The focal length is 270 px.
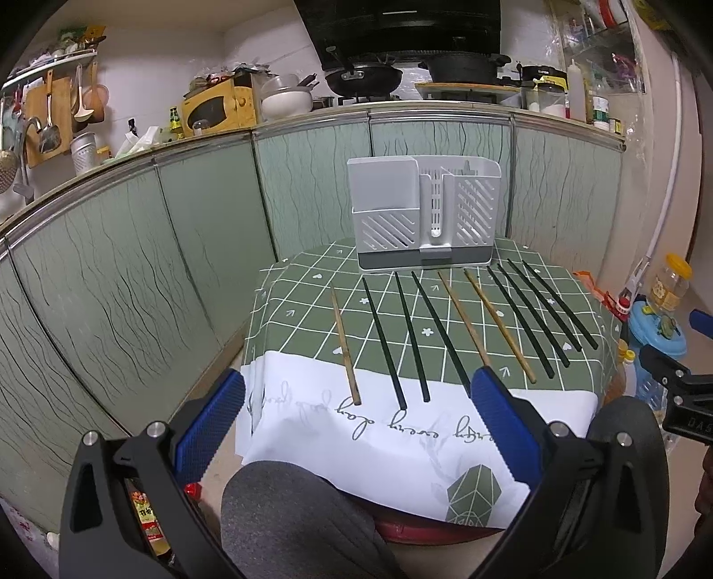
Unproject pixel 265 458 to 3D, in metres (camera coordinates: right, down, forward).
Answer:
(-0.100, 0.178, 0.250)

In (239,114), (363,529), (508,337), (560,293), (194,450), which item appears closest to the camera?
(194,450)

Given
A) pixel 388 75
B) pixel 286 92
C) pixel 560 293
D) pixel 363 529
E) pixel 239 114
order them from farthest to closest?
1. pixel 239 114
2. pixel 388 75
3. pixel 286 92
4. pixel 560 293
5. pixel 363 529

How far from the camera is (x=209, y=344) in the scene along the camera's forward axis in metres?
0.798

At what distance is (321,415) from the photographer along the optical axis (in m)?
0.245

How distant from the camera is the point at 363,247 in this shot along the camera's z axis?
43.4 centimetres

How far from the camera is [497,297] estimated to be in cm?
37.3

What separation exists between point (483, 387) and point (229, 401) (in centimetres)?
9.9

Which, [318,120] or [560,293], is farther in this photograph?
[318,120]

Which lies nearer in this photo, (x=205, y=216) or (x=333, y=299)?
(x=333, y=299)

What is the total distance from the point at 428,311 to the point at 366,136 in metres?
0.666

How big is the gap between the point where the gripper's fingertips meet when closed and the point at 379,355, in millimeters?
184

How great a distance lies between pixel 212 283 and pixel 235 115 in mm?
804

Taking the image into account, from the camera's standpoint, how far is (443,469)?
0.192m

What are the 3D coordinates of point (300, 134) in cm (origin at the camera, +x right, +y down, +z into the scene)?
(-19.4, -55.7, 81.0)

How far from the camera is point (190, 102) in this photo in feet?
3.053

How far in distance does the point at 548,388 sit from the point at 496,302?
0.523 feet

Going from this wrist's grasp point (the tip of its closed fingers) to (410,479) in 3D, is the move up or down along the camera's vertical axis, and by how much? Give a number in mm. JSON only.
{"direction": "down", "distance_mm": 124}

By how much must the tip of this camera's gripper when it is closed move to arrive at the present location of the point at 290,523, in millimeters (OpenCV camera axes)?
(-53, 145, 26)

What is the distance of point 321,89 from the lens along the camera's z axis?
3.709ft

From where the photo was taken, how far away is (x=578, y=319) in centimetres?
30.6

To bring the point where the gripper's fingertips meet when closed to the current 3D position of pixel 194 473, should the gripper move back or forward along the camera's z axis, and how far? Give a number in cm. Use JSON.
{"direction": "back", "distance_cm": 7.1}

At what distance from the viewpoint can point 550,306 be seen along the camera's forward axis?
334mm

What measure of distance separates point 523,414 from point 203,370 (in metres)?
0.916

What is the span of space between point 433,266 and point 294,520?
0.412 m

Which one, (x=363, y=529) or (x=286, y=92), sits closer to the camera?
(x=363, y=529)

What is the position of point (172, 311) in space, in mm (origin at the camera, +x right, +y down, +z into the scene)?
(-518, 44, 642)
